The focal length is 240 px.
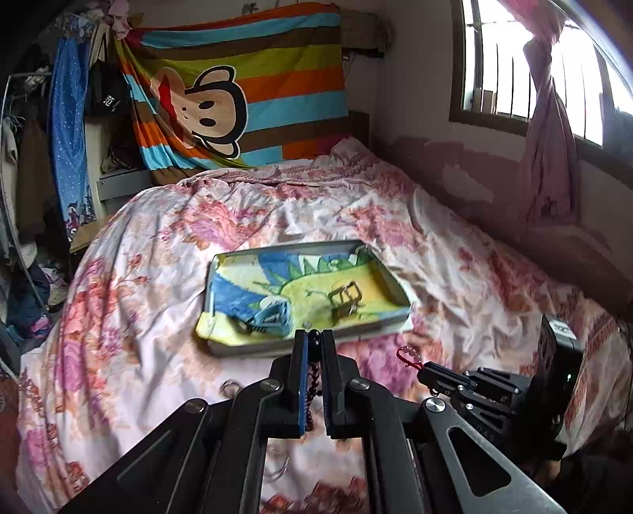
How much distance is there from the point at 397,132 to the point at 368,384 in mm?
1804

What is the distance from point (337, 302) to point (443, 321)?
212 millimetres

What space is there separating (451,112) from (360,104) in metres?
0.87

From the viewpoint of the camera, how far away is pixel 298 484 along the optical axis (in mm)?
189

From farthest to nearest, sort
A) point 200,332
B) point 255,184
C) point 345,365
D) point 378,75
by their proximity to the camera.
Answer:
1. point 378,75
2. point 255,184
3. point 200,332
4. point 345,365

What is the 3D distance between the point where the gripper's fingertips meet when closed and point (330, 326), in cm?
28.2

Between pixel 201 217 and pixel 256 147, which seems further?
pixel 256 147

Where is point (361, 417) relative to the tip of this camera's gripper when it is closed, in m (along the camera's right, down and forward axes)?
(0.016, 0.010, -0.063)

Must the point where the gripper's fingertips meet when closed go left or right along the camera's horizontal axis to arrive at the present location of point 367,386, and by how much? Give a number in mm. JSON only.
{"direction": "right", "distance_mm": 19}

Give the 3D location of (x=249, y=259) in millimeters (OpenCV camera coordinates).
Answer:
(-142, -37, 532)

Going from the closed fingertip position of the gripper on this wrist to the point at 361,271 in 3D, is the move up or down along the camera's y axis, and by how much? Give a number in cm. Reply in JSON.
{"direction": "up", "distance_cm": 4.4}

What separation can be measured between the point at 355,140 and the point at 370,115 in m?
0.43

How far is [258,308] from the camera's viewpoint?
0.43 m

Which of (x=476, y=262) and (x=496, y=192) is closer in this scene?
(x=476, y=262)

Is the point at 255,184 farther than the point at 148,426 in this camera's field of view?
Yes

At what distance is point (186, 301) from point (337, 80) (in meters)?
1.76

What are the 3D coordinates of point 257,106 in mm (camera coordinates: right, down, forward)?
(-362, -1118, 1290)

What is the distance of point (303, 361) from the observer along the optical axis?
95 millimetres

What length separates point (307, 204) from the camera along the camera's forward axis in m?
0.91

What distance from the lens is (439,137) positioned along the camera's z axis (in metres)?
1.07

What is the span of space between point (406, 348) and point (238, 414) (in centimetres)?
36.2

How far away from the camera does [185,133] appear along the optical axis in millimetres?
1137

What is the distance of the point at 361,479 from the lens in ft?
0.68

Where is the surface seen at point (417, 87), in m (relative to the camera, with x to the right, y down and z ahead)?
(0.669, -1.211, 1.102)

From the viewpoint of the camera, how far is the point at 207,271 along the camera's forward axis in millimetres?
470

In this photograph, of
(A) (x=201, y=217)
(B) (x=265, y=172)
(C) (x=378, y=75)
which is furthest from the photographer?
(C) (x=378, y=75)

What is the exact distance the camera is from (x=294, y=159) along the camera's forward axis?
143.6 centimetres
